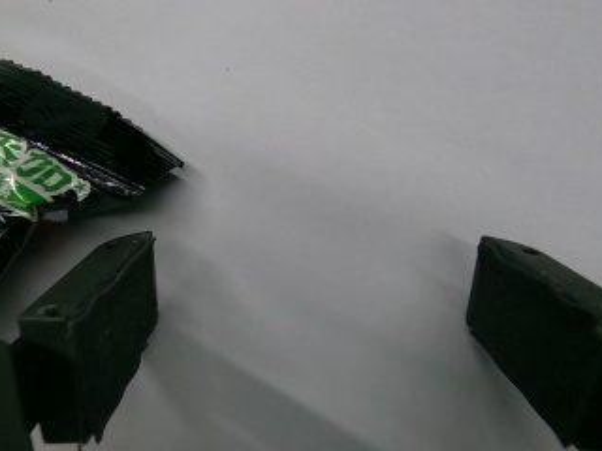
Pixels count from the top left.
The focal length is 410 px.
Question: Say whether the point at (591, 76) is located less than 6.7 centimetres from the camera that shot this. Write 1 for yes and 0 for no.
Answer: 0

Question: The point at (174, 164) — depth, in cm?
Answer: Maybe 11.0 centimetres.

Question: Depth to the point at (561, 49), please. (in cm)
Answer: It's about 15.6 centimetres away.

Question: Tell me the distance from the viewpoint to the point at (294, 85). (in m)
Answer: Its depth is about 0.139 metres.

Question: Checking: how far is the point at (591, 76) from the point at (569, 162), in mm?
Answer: 43 millimetres

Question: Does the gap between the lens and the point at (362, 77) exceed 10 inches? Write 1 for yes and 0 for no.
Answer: 0

